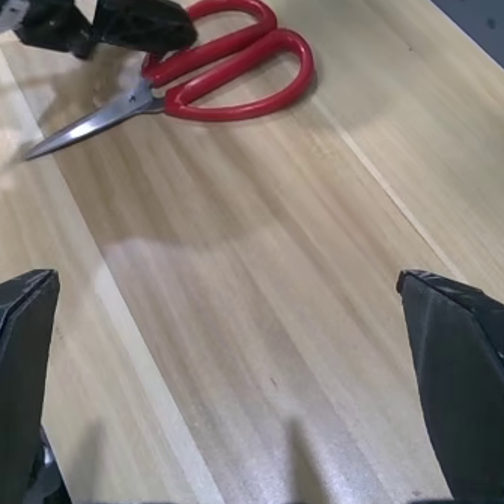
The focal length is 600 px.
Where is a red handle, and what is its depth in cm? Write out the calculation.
Location: (282, 39)
Edges: (192, 119), (311, 51)
Span in pixels = sqrt((311 - 192)^2 + (119 - 51)^2) = 137 px
True span ≈ 7.7 cm
Depth = focal length * true span / span in pixels = 600 * 7.7 / 137 = 33.7 cm
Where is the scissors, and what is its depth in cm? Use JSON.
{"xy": [252, 45], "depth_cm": 33.8}
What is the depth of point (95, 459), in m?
0.24
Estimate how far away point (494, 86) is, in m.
0.32
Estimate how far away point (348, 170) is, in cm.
29.9
